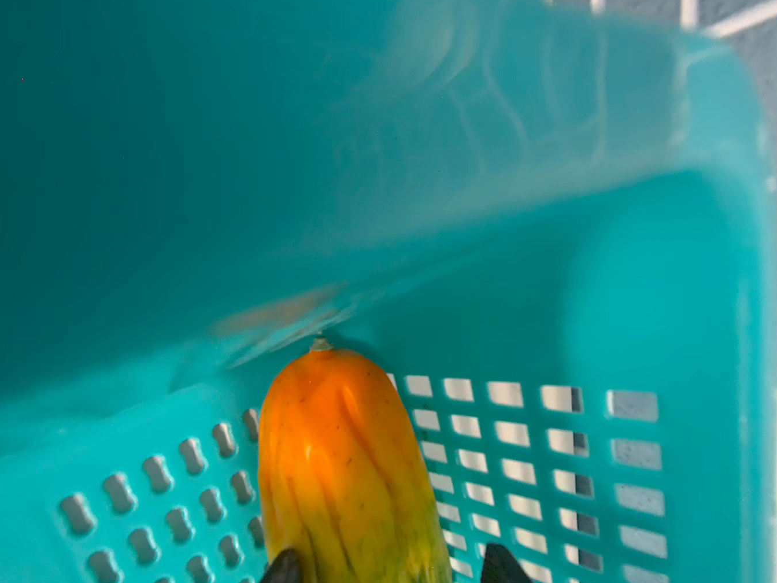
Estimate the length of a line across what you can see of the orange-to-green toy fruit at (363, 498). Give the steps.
Actual size: about 4.2 cm
Edges: (263, 522), (429, 483)
Size in the image = sqrt((429 - 263)^2 + (522 - 483)^2) = 171 px
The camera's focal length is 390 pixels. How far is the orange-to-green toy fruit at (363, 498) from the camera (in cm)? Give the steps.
Depth = focal length * actual size / size in the image = 390 * 4.2 / 171 = 9.6 cm
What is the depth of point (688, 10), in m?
0.175
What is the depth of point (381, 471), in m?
0.094
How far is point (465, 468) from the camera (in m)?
0.123
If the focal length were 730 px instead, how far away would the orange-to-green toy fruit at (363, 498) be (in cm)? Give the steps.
Depth = focal length * actual size / size in the image = 730 * 4.2 / 171 = 17.9 cm
